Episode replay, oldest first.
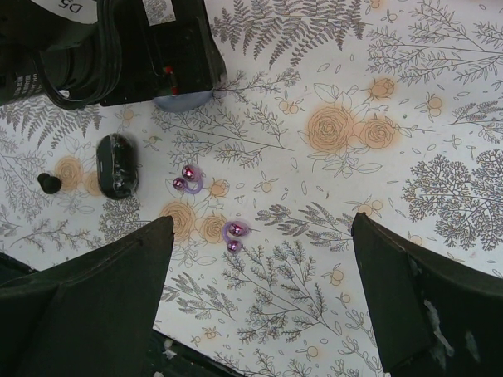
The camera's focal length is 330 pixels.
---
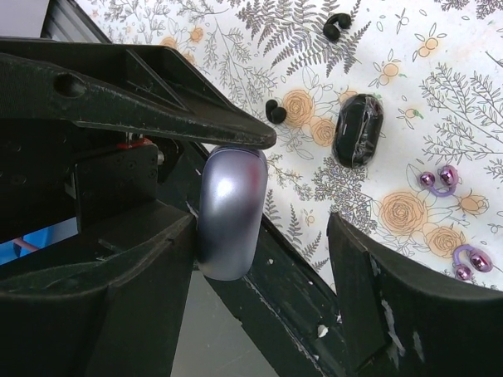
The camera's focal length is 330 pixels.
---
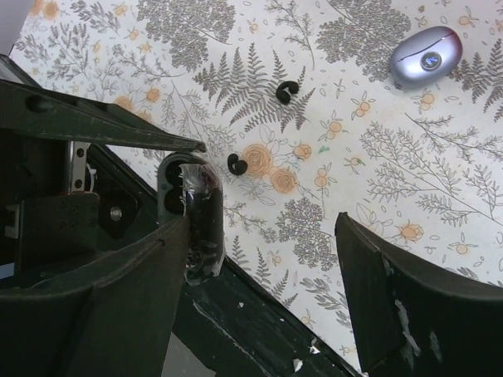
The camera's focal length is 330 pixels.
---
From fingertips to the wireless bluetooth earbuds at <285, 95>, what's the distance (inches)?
9.5 in
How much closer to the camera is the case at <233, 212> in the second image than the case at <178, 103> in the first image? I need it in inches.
6.9 in
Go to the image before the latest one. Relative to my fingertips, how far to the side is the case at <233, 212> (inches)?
Left by 0.4 in
